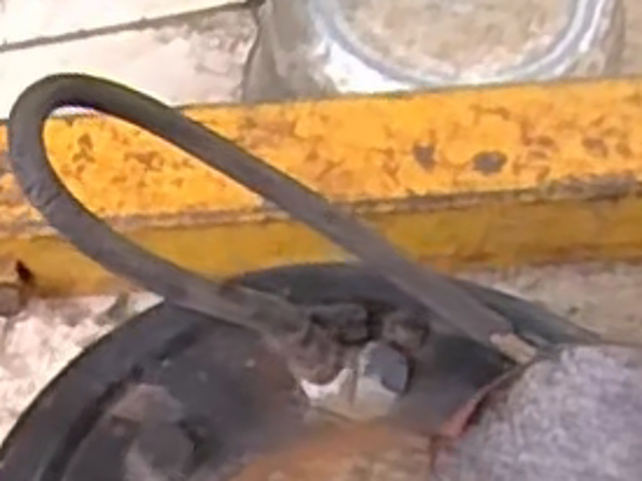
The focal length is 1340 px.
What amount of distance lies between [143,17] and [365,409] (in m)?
0.510

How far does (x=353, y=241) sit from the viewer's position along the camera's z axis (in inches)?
18.81

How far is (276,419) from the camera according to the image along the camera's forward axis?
465 mm

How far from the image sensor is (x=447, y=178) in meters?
0.673

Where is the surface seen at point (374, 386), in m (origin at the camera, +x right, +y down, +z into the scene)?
(0.018, 0.050, 0.471)

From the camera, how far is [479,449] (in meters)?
0.457

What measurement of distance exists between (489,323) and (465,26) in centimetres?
32.7

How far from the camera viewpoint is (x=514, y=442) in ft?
1.503

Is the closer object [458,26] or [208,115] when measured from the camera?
[208,115]

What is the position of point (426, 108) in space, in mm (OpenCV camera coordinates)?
(52, -67, 691)

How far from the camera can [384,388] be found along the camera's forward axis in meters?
0.470

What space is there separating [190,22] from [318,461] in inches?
20.38

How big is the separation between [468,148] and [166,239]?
15.6 centimetres

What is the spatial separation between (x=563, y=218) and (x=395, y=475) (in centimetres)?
26.1

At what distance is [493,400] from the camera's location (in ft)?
1.497

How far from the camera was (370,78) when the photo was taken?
75.1 centimetres

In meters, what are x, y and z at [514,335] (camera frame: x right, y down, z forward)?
(0.066, 0.033, 0.482)

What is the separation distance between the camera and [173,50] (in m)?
0.903

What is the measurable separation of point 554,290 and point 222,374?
0.412 m
